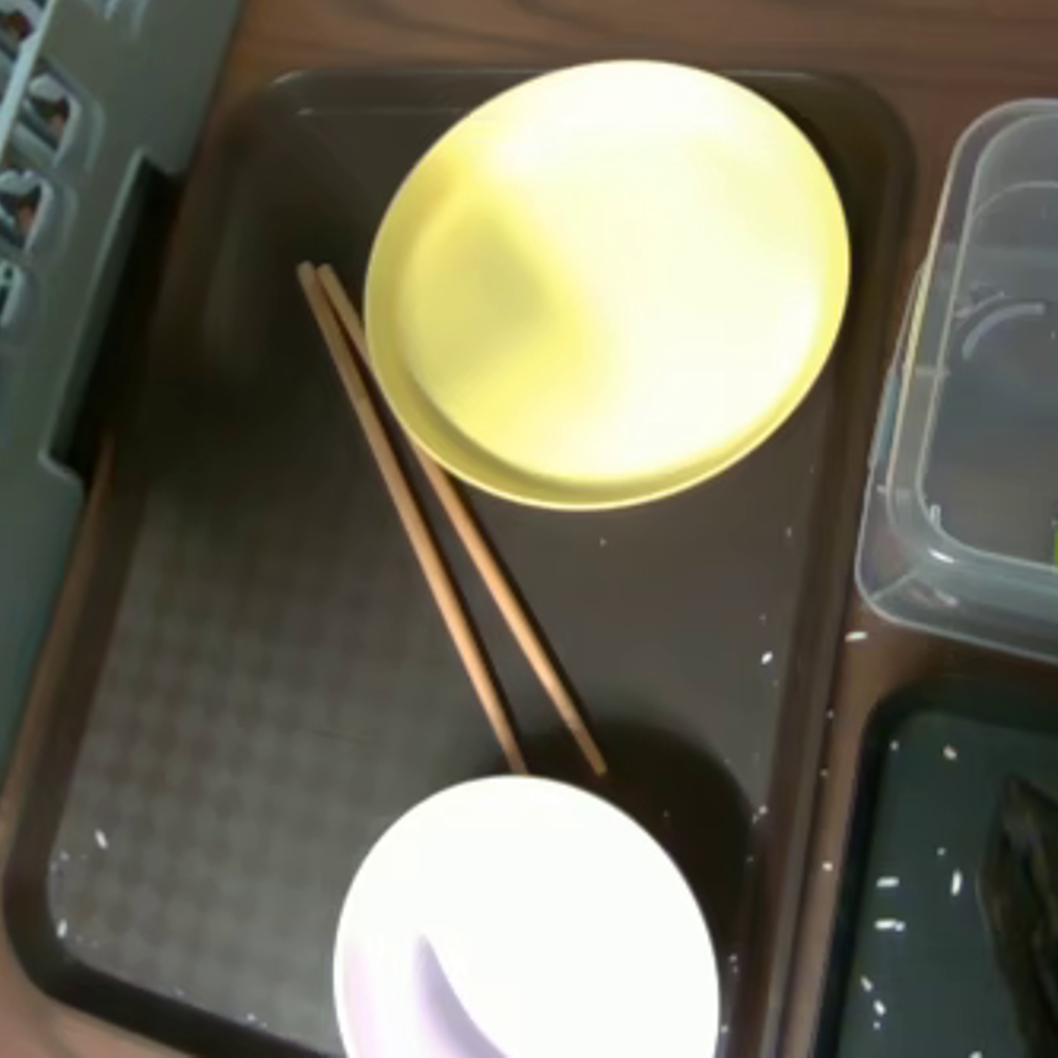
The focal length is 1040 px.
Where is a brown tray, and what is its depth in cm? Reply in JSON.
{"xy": [268, 722], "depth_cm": 40.7}
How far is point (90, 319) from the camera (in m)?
0.45
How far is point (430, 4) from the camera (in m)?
0.48
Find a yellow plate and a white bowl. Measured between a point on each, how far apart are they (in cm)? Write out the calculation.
Yellow plate: pixel (608, 281), depth ≈ 41.0 cm
White bowl: pixel (522, 942), depth ≈ 34.6 cm
Offset across the image ≈ 23.7 cm
Depth offset = 41.0 - 34.6 = 6.4 cm
Straight-line distance = sqrt(offset across the image^2 + depth offset^2) = sqrt(23.7^2 + 6.4^2) = 24.5 cm
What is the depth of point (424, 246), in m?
0.43
